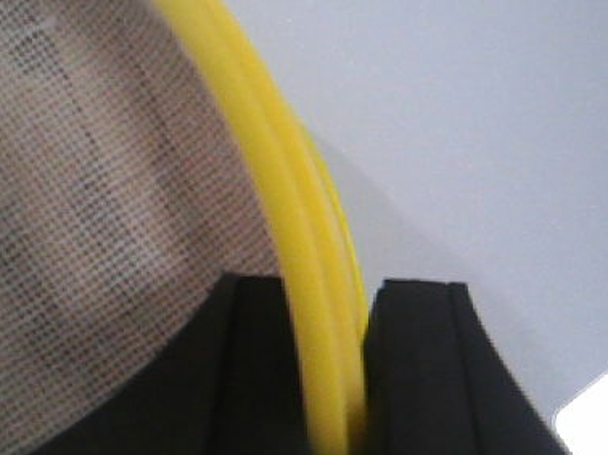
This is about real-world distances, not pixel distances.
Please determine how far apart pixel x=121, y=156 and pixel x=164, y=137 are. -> 0.9 centimetres.
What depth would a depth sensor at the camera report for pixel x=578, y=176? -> 23.5 centimetres.
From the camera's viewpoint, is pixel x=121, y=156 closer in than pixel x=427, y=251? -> Yes.
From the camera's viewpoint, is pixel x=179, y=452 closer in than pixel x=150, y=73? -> Yes.
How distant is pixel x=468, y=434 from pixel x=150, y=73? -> 10.0 centimetres.
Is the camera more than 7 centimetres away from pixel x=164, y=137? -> Yes.
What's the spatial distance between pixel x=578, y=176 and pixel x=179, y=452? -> 18.9 centimetres.
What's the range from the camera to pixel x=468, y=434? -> 8.2 centimetres.
